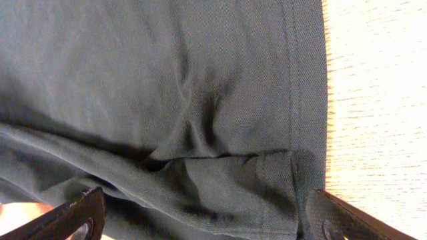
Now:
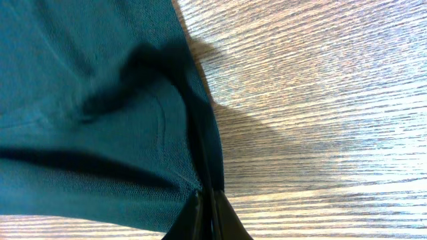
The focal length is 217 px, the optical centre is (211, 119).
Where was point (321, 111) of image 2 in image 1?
out of view
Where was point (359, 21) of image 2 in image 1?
out of view
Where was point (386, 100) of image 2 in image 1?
out of view
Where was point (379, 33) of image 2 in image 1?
out of view
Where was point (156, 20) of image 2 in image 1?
[296, 141]
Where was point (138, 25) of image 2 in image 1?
[275, 141]
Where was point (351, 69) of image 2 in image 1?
out of view
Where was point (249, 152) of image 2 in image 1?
out of view
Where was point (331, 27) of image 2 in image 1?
out of view
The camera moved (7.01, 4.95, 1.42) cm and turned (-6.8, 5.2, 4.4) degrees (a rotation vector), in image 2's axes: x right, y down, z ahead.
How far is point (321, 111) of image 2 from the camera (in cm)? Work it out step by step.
In image 1: out of view, so can't triangulate
Depth by eye ≈ 10.4 cm
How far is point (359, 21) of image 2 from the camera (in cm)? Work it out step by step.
In image 1: out of view, so can't triangulate
Depth by eye ≈ 8.9 cm
